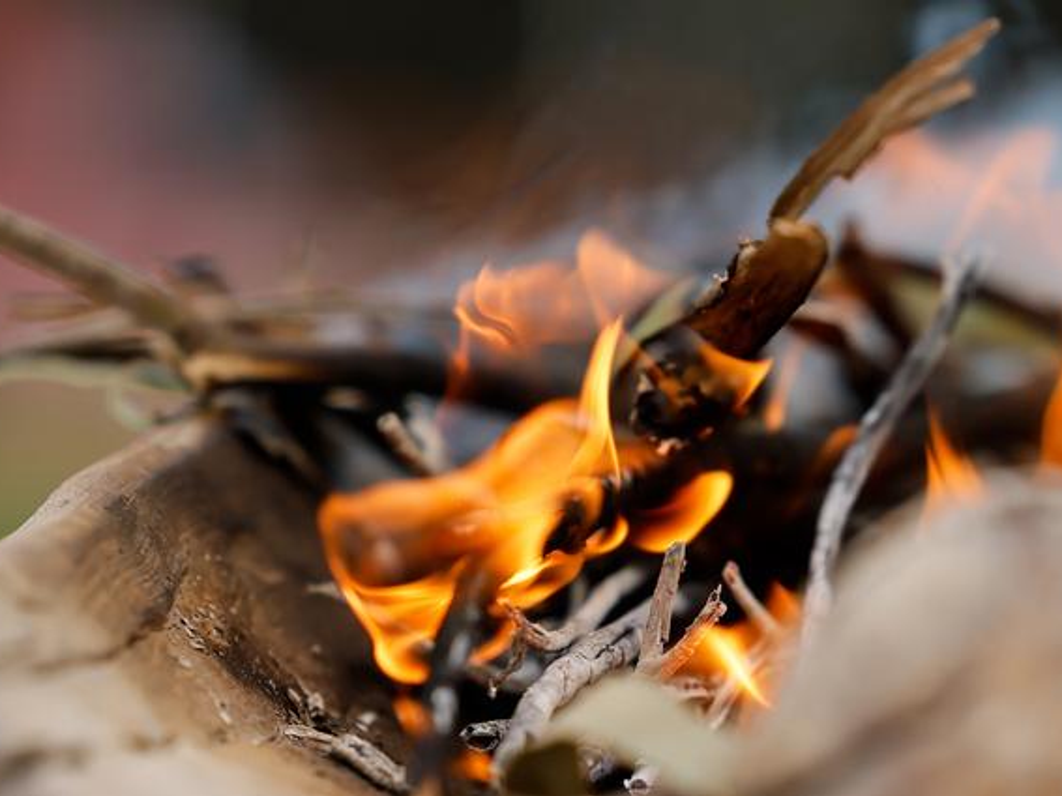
How far off is the spot at [785, 392] from whoever took this picture? [centimeters] Roughly is fine.

46

Which has the larger distance to the camera, the charred stick located at [787, 251] or the spot at [306, 435]?

spot at [306, 435]

Between the spot at [1023, 753] and the dry stick located at [871, 448], what's closest to the camera?

spot at [1023, 753]

